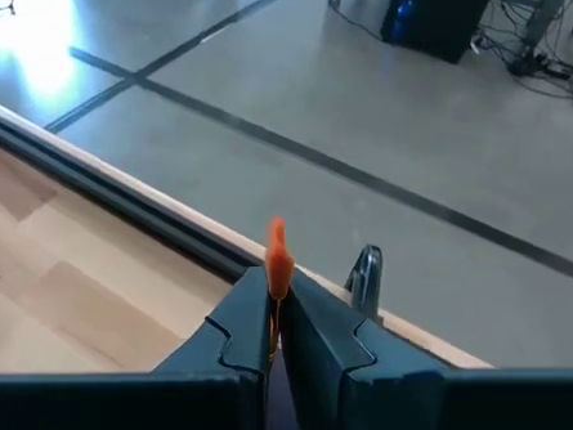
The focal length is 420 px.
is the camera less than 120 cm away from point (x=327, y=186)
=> No
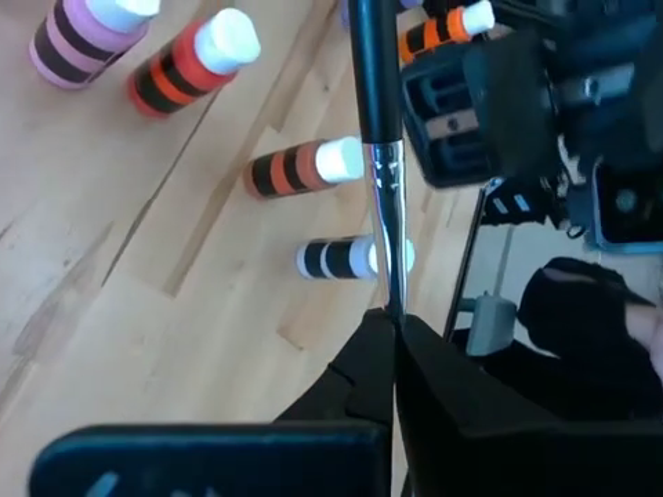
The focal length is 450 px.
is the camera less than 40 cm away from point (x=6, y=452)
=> Yes
